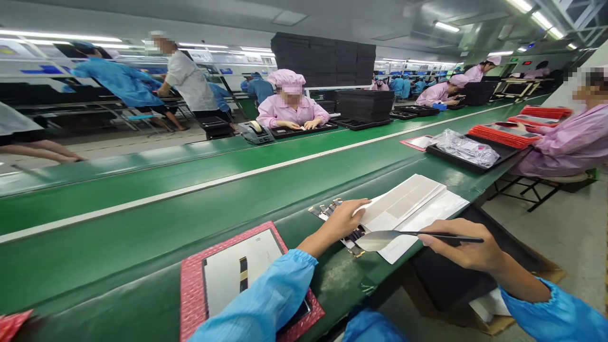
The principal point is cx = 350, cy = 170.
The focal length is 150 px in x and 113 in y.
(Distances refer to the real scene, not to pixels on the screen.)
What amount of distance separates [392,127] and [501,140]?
0.744 metres

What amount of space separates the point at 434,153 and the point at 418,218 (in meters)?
0.499

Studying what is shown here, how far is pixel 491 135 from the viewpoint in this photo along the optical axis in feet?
2.751

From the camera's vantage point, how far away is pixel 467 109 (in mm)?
1756

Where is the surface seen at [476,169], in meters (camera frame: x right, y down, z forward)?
(0.550, -0.003, 0.648)

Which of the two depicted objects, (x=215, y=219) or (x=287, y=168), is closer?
(x=215, y=219)

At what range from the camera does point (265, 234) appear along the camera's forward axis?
0.393 m

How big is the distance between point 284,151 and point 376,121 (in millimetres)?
768

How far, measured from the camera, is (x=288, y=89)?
961 mm

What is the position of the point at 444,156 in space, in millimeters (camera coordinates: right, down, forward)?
(468, -91, 740)

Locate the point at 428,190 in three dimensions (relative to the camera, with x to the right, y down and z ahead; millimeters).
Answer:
(272, 96, 523)

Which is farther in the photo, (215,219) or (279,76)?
(279,76)

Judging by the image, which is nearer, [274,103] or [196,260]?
[196,260]

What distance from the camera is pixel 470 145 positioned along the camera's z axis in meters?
0.766

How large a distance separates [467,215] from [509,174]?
3.927 ft

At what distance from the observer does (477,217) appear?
2.020 feet

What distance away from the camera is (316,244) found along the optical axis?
0.935ft

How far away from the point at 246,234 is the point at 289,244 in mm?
128

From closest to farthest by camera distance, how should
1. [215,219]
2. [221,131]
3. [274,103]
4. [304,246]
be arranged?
[304,246] → [215,219] → [274,103] → [221,131]

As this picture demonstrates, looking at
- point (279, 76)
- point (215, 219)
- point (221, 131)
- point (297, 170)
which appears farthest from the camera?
point (221, 131)

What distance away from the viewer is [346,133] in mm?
1110

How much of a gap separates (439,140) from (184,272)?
1.095 metres

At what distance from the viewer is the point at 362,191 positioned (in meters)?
0.546
